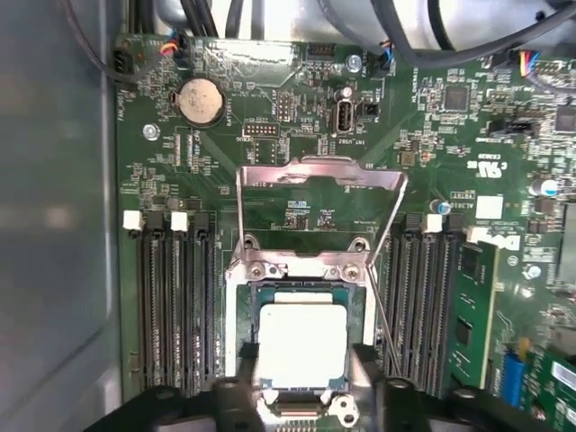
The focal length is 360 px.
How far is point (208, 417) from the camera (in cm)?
9.9
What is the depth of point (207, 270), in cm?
17.6
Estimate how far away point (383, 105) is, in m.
0.173
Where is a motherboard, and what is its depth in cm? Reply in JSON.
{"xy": [317, 191], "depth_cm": 17.6}
